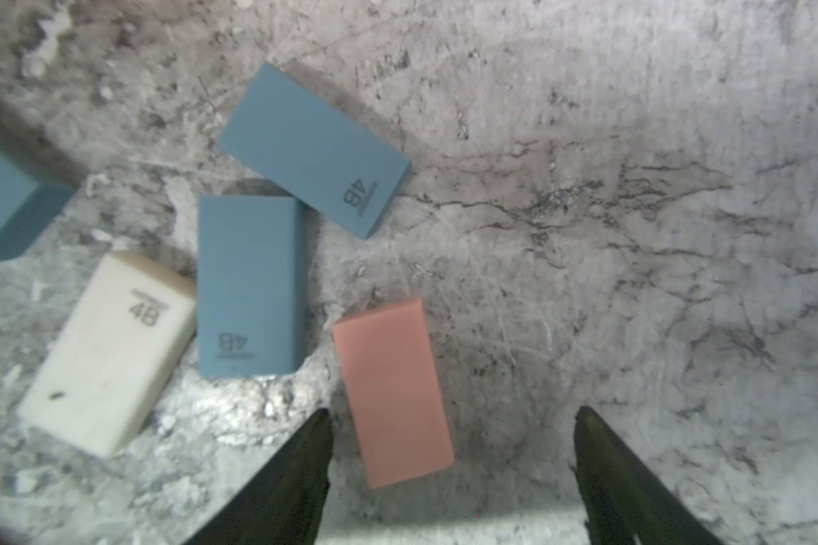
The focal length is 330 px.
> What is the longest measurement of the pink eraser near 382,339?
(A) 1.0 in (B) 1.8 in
(B)
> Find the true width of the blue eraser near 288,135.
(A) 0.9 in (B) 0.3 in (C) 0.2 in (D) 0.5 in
(A)
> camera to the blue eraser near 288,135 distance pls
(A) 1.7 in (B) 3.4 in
(B)
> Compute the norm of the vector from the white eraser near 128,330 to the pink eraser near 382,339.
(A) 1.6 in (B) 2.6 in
(B)
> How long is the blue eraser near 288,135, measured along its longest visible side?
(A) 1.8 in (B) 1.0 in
(A)
